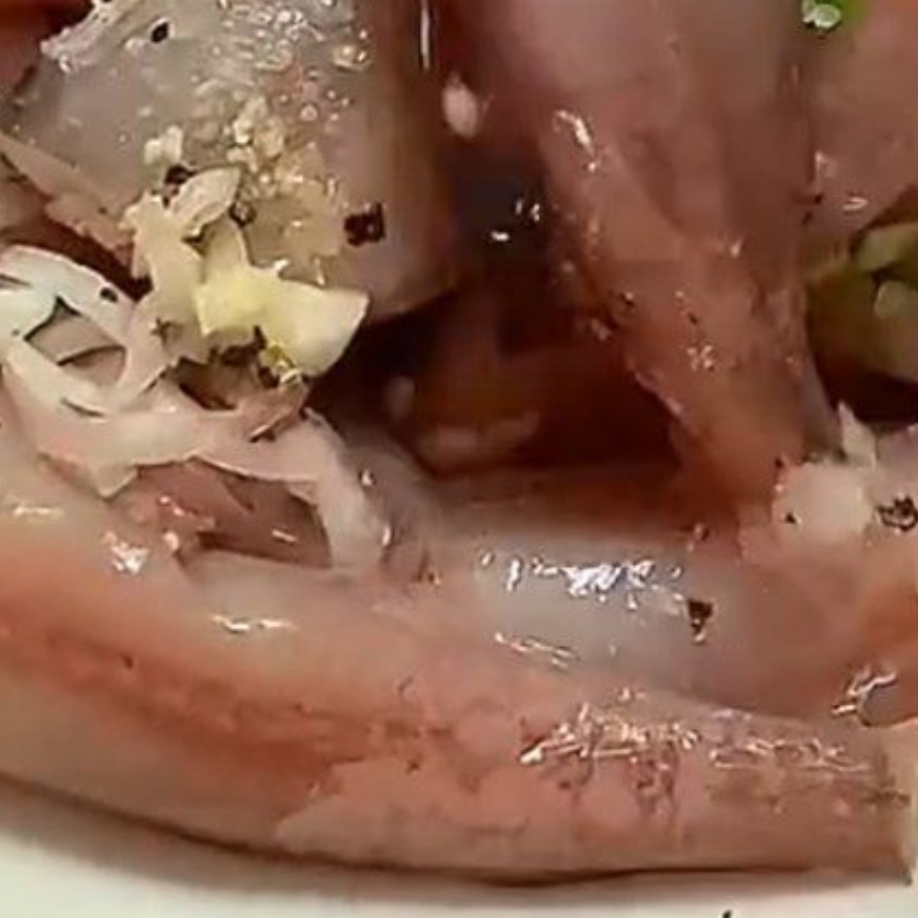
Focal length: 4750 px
Question: need width of the chopped garlic located at x=281, y=316
(Unit: centimetres)
Answer: 0.9 cm

Question: Give an estimate of the overall length of the chopped garlic located at x=281, y=316.
[A] 2.9 cm
[B] 1.9 cm
Answer: B

Question: how far is the sliced onion located at x=115, y=432 from the raw fish fillet located at x=246, y=682 in real life
[A] 12.3 cm
[B] 1.8 cm
[C] 3.4 cm
[D] 6.5 cm
Answer: C

